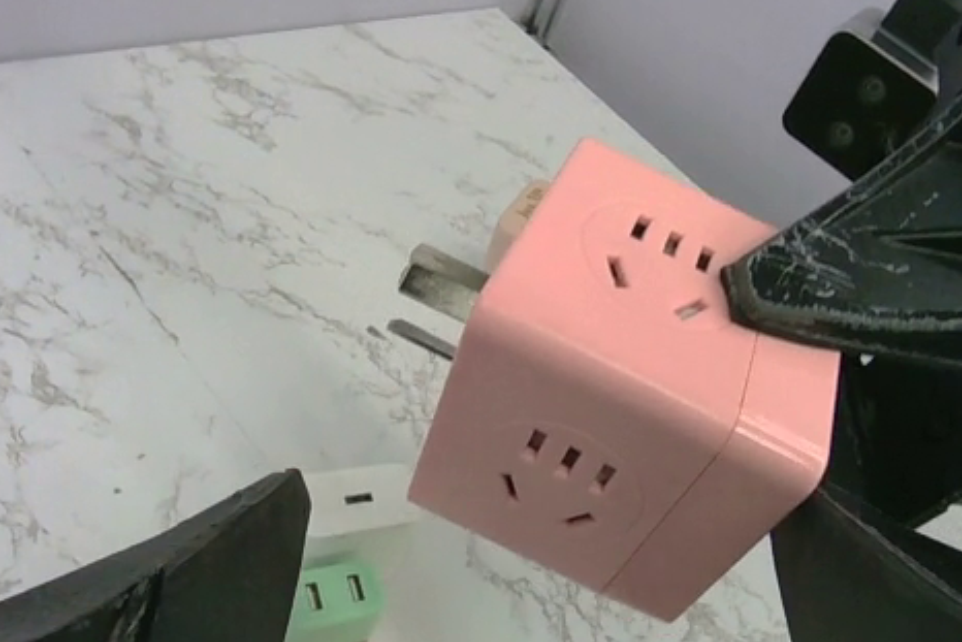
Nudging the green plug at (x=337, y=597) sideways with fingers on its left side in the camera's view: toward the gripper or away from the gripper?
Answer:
toward the gripper
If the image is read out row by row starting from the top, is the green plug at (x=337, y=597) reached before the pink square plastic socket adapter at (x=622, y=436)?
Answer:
no
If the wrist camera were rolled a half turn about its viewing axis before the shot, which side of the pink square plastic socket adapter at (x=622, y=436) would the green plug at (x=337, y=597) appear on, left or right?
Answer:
right
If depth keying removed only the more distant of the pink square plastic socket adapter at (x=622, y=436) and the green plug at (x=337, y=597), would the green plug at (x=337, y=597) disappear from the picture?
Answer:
yes
